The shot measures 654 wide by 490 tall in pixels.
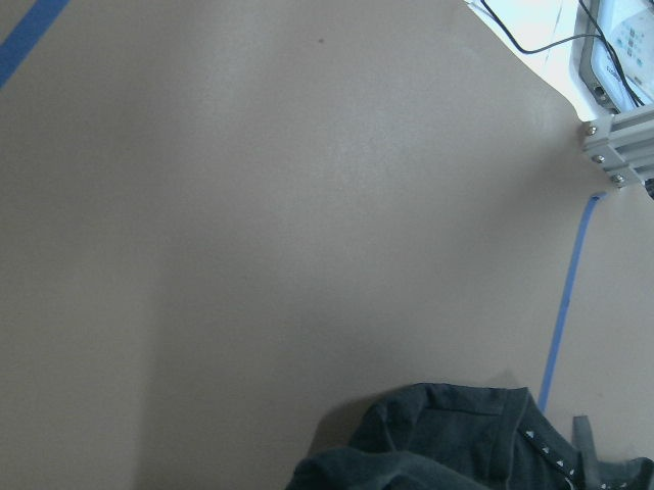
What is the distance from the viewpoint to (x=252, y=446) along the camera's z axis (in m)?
0.24

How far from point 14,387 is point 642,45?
814 mm

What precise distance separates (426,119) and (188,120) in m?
0.17

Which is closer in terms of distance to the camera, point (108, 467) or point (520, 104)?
point (108, 467)

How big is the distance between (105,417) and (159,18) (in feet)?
0.65

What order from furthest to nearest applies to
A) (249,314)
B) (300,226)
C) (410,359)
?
(410,359), (300,226), (249,314)

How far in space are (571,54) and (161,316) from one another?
628 millimetres

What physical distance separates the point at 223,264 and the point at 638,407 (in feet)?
1.33

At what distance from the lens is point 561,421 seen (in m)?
0.37

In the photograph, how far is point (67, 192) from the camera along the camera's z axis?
0.703ft

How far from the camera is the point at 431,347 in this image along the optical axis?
0.31 metres

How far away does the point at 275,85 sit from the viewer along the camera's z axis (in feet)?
0.90

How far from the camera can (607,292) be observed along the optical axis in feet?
1.39

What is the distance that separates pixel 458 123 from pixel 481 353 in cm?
16.7

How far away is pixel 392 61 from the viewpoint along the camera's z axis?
12.67 inches

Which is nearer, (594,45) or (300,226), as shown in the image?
(300,226)

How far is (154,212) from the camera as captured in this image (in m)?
0.23

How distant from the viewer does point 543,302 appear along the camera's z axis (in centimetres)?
37.6

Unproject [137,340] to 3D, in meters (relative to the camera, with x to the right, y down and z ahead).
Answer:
(-0.089, 0.043, 0.223)

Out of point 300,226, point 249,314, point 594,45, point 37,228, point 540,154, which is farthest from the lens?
point 594,45

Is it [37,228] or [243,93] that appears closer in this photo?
[37,228]

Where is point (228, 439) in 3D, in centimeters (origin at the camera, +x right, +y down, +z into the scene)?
(-5.0, 9.6, 23.9)

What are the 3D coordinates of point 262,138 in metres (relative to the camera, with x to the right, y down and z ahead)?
(-0.037, -0.062, 0.267)
